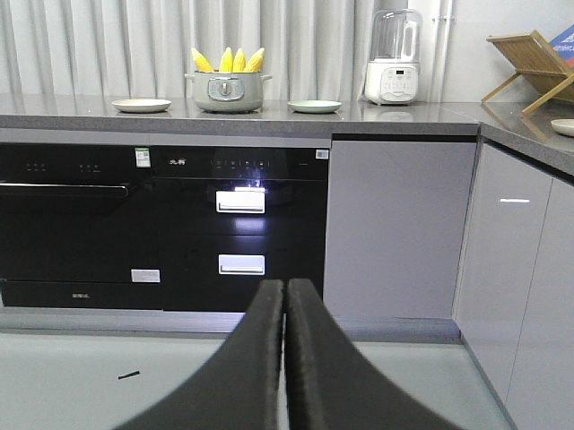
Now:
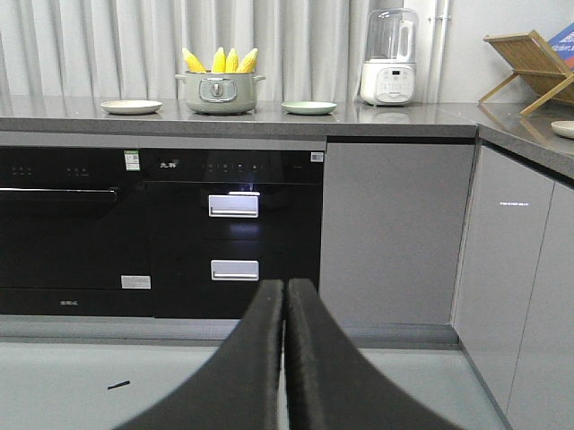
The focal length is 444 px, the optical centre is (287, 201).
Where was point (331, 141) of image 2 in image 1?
[336, 139]
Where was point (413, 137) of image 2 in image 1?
[416, 135]
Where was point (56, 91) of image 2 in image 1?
[68, 90]
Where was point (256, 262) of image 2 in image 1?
[262, 257]
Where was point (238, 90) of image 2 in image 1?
[245, 89]
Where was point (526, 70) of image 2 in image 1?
[528, 69]
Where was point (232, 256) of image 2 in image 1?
[239, 251]
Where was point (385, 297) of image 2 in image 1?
[388, 292]
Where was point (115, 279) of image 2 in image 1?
[125, 273]
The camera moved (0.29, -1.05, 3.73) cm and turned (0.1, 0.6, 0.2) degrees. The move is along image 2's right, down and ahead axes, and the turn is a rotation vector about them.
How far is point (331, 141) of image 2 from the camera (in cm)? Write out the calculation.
Same point in image 1: (336, 139)
Lens distortion: small
Without the rotation = (336, 139) rotated by (-0.1, -0.6, -0.2) degrees = (331, 140)
Parallax in y = 140 − 141 = -1 px, too small to triangulate
Depth by eye ≈ 138.4 cm
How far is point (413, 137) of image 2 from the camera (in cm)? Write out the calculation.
Same point in image 1: (416, 135)
Lens distortion: small
Without the rotation = (416, 135) rotated by (-0.1, -0.6, -0.2) degrees = (411, 136)
Parallax in x = 411 − 413 = -2 px, too small to triangulate
Depth by eye ≈ 137.6 cm
